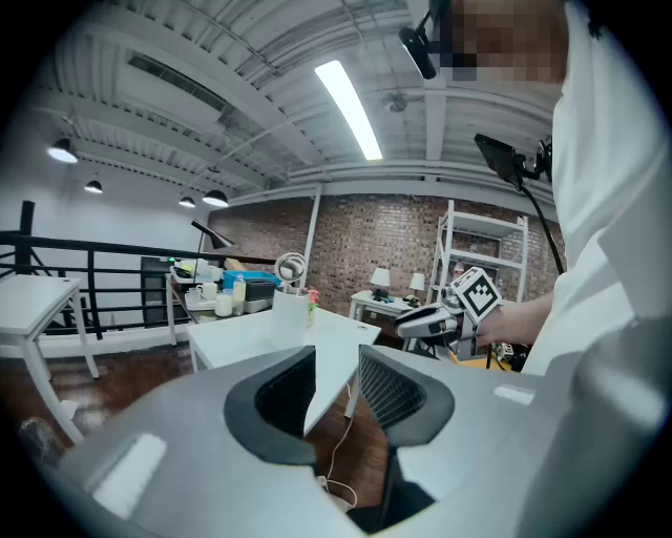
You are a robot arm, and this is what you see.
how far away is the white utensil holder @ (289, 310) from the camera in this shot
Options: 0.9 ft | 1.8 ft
1.8 ft
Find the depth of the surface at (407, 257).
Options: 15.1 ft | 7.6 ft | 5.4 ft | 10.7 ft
7.6 ft
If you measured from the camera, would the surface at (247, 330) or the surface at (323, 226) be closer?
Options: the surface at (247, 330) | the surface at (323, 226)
the surface at (247, 330)
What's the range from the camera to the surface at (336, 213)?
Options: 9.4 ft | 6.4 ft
9.4 ft
